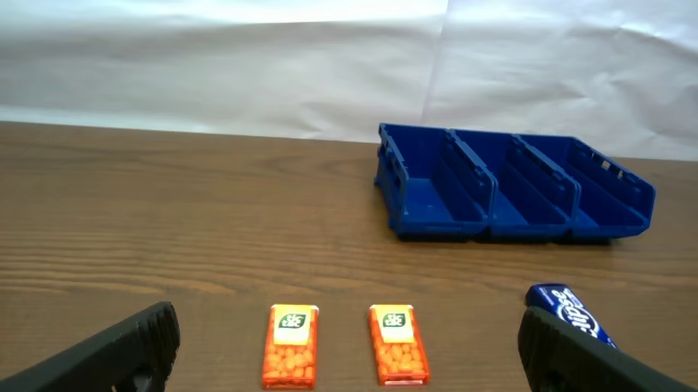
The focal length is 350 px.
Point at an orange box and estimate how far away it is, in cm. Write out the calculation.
Position in the image: (289, 371)
Opposite edges: (266, 345), (316, 347)
Span in pixels = √((316 - 266)² + (347 - 345)²) = 50 px
Physical span ≈ 3.7 cm
Depth = focal length × physical span / span in pixels = 350 × 3.7 / 50 = 25.9 cm
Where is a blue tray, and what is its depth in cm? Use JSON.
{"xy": [471, 183], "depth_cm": 40.9}
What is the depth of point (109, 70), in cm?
53.4
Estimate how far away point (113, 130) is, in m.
0.572
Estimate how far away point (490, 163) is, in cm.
51.2
